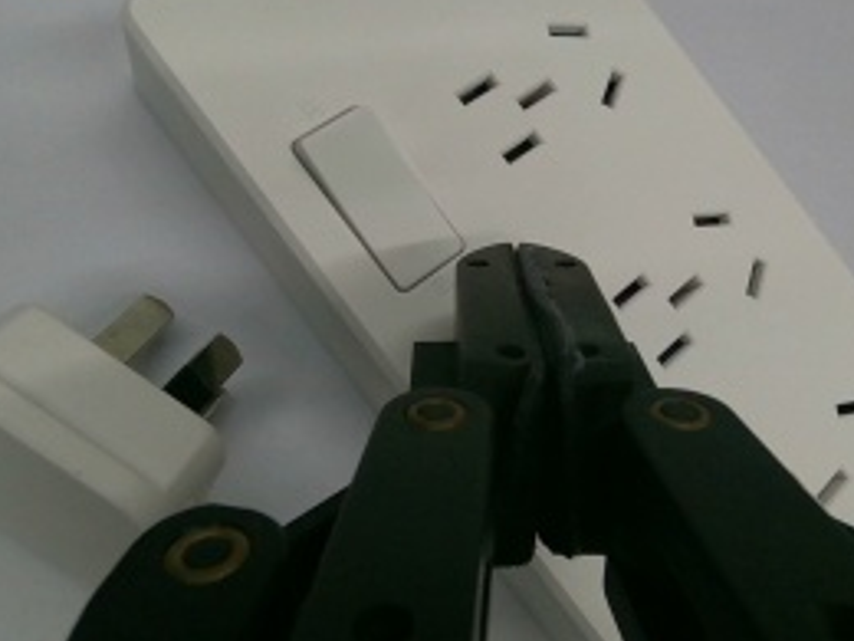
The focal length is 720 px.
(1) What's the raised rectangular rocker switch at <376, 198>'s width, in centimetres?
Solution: Approx. 1.4 cm.
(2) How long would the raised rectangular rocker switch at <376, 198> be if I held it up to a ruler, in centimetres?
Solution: Approx. 2.9 cm.
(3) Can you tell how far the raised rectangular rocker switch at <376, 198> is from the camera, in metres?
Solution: Approx. 0.113 m.
